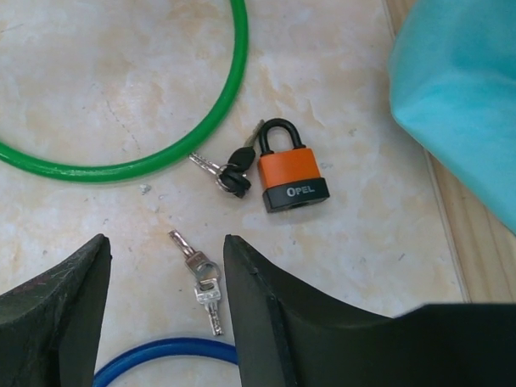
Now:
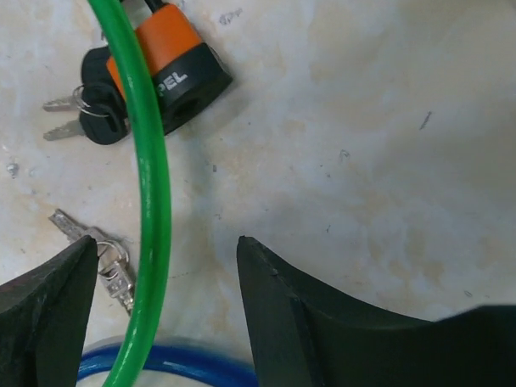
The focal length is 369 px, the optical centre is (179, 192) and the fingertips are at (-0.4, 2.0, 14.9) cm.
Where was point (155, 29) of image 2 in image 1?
[294, 157]
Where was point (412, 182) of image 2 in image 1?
[389, 284]
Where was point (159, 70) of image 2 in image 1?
[293, 181]
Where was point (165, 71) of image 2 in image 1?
[299, 183]
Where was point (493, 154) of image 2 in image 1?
[423, 283]
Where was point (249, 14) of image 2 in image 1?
[336, 169]
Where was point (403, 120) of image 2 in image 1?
[392, 253]
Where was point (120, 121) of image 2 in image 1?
[242, 194]
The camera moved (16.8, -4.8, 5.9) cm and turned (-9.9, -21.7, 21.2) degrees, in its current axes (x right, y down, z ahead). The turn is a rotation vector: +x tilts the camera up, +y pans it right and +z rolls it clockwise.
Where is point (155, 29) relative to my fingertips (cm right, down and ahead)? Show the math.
Same point in image 1: (294, 157)
Lens distortion: small
With the camera's turn undone = (294, 157) rotated by (9.9, 21.7, -21.2) degrees = (443, -5)
Parallax in x = 443 - 155 = 288 px
Pixels from centre = 443 - 179 = 264 px
Depth = (focal length · move right - pixels from centre · move ahead) / parallax = (369 · 16.8 - 264 · 5.9) / 288 = (6199.2 - 1557.6) / 288 = 4641.6 / 288 = 16.1 cm
Right of the camera = (x - centre x) · depth / focal length = (155 - 179) · 16.1 / 369 = -1.0 cm
Down from the camera = (y - centre y) · depth / focal length = (29 - 192) · 16.1 / 369 = -7.1 cm
Offset = (right, down, depth) - fingertips = (-1.0, -7.1, 16.1) - (-0.4, 2.0, 14.9) = (-0.6, -9.1, 1.2) cm
Is that point where the fingertips would close? no
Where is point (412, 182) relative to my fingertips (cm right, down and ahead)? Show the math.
Same point in image 1: (389, 284)
Lens distortion: small
With the camera's turn undone = (389, 284) rotated by (9.9, 21.7, -21.2) degrees = (650, 97)
Parallax in x = 650 - 412 = 238 px
Pixels from centre = 650 - 179 = 471 px
Depth = (focal length · move right - pixels from centre · move ahead) / parallax = (369 · 16.8 - 471 · 5.9) / 238 = (6199.2 - 2778.9) / 238 = 3420.3 / 238 = 14.4 cm
Right of the camera = (x - centre x) · depth / focal length = (412 - 179) · 14.4 / 369 = 9.1 cm
Down from the camera = (y - centre y) · depth / focal length = (182 - 192) · 14.4 / 369 = -0.4 cm
Offset = (right, down, depth) - fingertips = (9.1, -0.4, 14.4) - (-0.4, 2.0, 14.9) = (9.5, -2.4, -0.5) cm
Is that point where the fingertips would close? no
